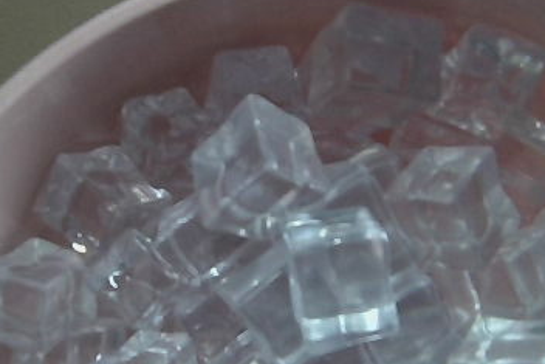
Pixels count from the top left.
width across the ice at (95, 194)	2.5 cm
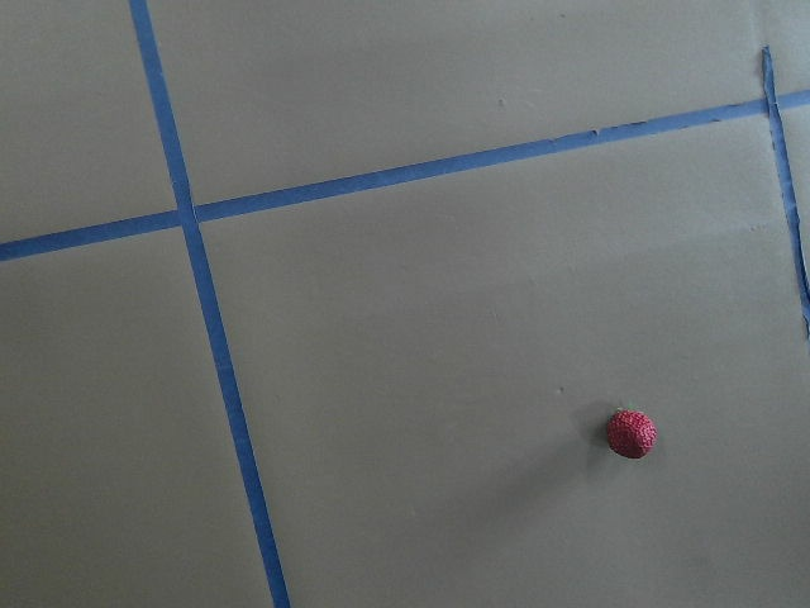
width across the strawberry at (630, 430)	2.9 cm
